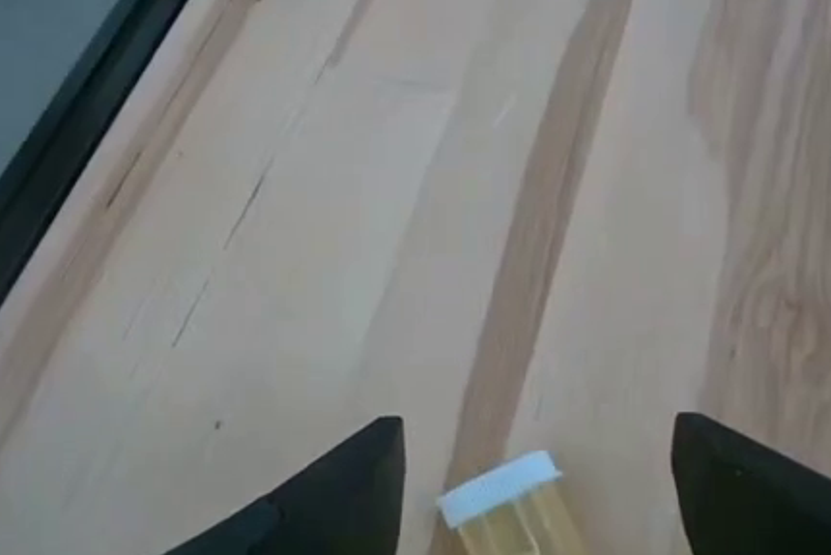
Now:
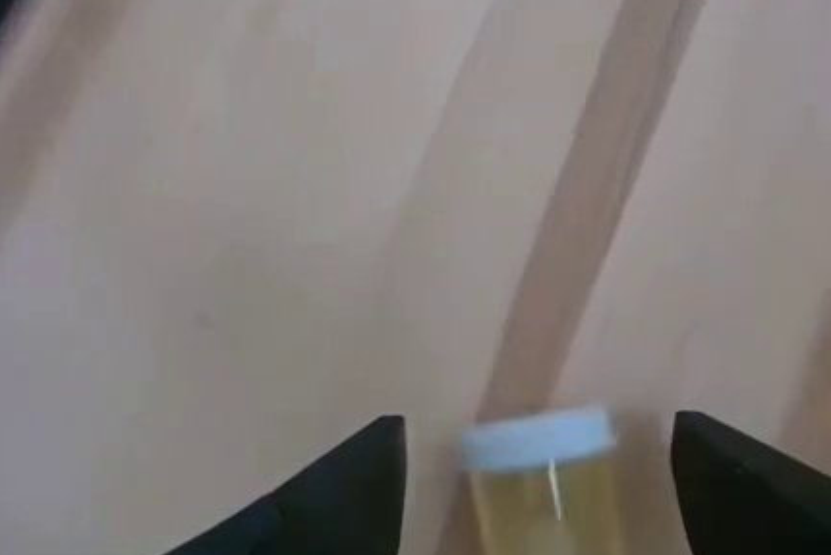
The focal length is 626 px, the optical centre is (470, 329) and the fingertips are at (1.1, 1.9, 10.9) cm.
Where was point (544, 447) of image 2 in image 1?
[508, 492]
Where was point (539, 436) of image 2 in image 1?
[502, 484]
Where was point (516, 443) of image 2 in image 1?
[484, 493]
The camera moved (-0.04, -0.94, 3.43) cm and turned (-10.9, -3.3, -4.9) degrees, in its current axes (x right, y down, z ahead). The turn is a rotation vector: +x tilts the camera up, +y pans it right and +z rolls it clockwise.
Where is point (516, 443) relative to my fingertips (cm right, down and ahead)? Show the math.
Same point in image 1: (484, 493)
Lens distortion: small
With the camera's turn undone = (484, 493) rotated by (10.9, 3.3, 4.9) degrees = (511, 373)
Disparity in y = 373 - 443 = -70 px
Pixels from centre = 373 - 329 = 44 px
Depth = (focal length * move down - pixels from centre * move ahead) / disparity = (626 * (-0.94) - 44 * 3.43) / (-70) = (-588.44 - 150.92) / (-70) = -739.36 / (-70) = 10.6 cm
Right of the camera = (x - centre x) * depth / focal length = (516 - 470) * 10.6 / 626 = 0.8 cm
Down from the camera = (y - centre y) * depth / focal length = (443 - 329) * 10.6 / 626 = 1.9 cm
Offset = (right, down, depth) - fingertips = (0.8, 1.9, 10.6) - (1.1, 1.9, 10.9) = (-0.3, 0.0, -0.3) cm
Between the fingers? yes
